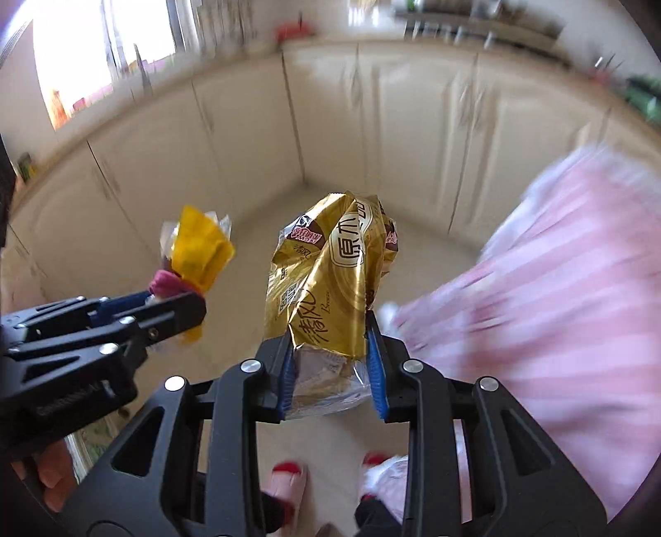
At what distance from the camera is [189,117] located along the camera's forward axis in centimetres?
74.0

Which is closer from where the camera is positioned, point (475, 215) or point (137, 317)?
point (137, 317)

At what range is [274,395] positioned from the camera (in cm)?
6.4

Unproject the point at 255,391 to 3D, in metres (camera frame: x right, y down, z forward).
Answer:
(-0.023, 0.041, 0.065)

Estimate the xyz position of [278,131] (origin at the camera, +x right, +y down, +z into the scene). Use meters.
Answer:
(-0.257, -0.582, 1.097)

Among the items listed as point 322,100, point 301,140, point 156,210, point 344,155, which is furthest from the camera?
point 301,140

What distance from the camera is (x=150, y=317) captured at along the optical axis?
3.71 inches

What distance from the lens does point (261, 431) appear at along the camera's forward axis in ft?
1.935

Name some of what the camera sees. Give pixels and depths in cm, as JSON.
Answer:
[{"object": "gold bag", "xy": [326, 289], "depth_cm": 11.0}]

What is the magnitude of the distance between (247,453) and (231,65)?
3.685ft

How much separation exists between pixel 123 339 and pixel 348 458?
2.261 ft

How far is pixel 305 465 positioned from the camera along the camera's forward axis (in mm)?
512

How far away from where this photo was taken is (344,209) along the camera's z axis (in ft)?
0.451

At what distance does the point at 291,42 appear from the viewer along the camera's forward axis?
106.8 centimetres

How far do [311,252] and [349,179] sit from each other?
1.045 meters

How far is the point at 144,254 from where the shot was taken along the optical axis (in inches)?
32.69

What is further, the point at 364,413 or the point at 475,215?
the point at 475,215

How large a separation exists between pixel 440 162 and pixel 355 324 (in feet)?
2.710
